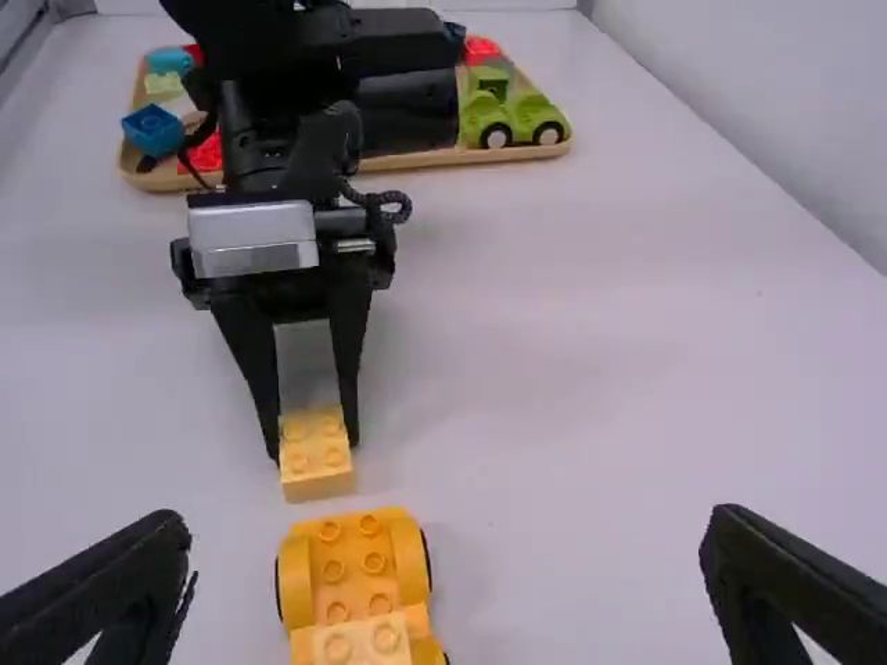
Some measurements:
Distance between end-effector fingertips and the blue block seen at column 153, row 129? -> 17 in.
